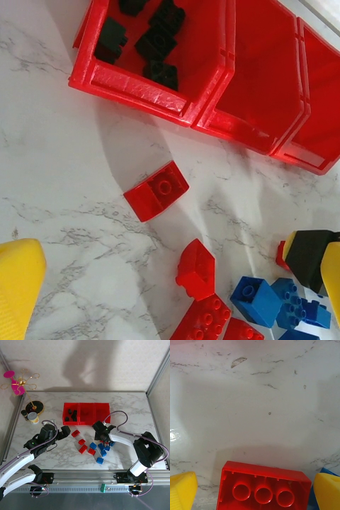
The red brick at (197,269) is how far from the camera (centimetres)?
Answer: Its depth is about 25.1 centimeters.
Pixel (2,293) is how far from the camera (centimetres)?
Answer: Its depth is about 7.7 centimeters.
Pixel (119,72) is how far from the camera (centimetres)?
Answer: Its depth is about 23.0 centimeters.
